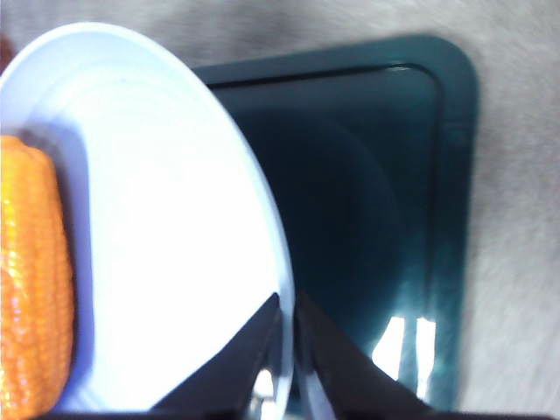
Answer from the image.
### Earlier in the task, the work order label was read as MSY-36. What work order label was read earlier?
MSY-36

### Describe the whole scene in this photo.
A white, rounded dish is tilted at the gripper's dark fingertips, in front of a dark tray with rounded corners. An orange-yellow ear of corn is partly visible at the left edge. The surface underneath is a mottled grey.

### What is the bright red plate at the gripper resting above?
The plate at the gripper is white, not red, and it is above a dark tray.

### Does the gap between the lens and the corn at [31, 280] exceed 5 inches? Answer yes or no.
yes

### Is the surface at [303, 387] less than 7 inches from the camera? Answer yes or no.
yes

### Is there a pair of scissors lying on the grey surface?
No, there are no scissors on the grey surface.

